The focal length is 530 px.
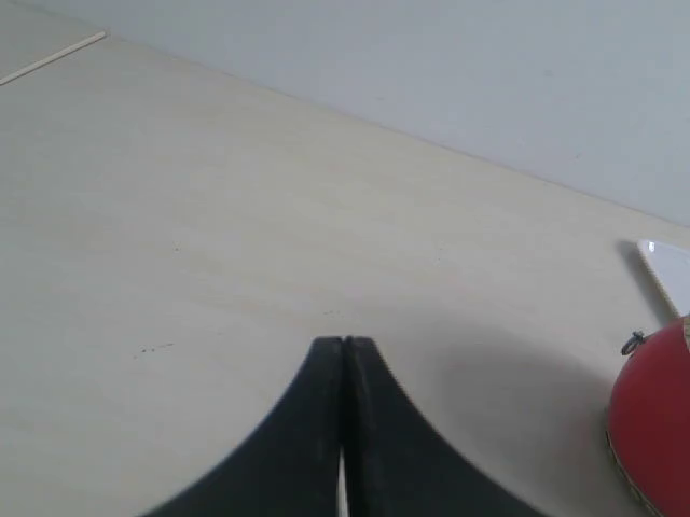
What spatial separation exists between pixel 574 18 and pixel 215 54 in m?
0.40

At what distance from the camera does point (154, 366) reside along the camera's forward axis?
1.006 feet

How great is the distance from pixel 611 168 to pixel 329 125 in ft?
1.13

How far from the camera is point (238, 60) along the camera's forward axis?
0.64 m

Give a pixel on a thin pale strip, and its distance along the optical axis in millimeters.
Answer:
(54, 56), 572 millimeters

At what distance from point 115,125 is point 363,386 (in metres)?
0.48

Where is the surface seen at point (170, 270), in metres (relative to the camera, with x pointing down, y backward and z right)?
(0.025, -0.370, -0.120)

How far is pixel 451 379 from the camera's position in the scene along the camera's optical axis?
0.36 meters

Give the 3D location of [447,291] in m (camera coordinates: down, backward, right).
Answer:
(0.047, -0.438, 0.087)

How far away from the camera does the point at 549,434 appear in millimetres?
348

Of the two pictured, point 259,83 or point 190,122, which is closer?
point 190,122

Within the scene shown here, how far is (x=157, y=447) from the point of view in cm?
27.1

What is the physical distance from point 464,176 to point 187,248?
1.149 feet

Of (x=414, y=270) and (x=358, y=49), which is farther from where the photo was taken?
(x=358, y=49)

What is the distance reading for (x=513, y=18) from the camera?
0.56 meters

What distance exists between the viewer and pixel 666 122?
60.0 cm

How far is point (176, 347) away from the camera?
1.054ft

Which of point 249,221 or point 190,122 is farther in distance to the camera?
point 190,122
